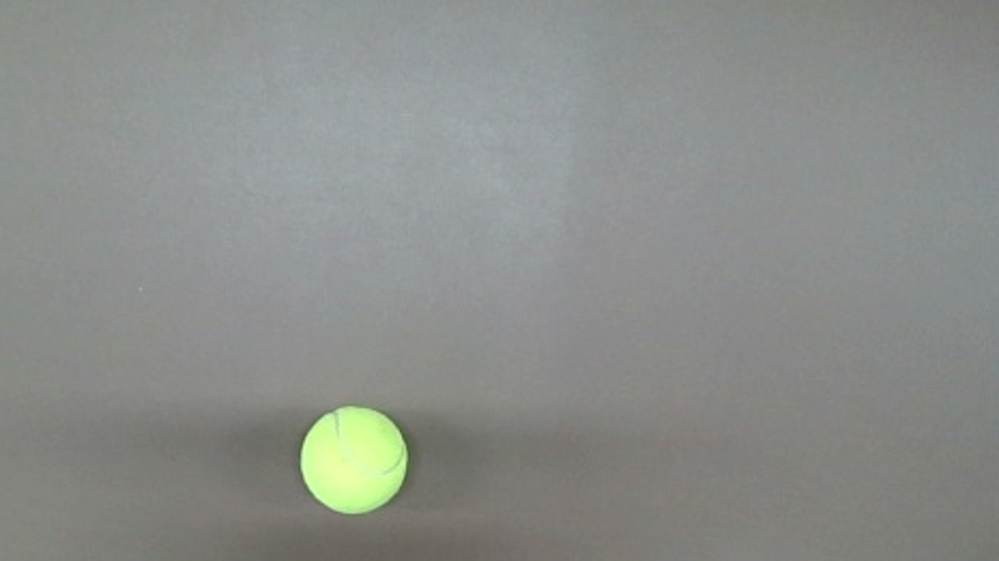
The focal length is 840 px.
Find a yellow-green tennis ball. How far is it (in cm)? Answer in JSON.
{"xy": [353, 446], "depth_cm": 46.2}
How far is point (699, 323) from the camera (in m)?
0.53
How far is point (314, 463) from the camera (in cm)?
46.7
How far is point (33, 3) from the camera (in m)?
0.50
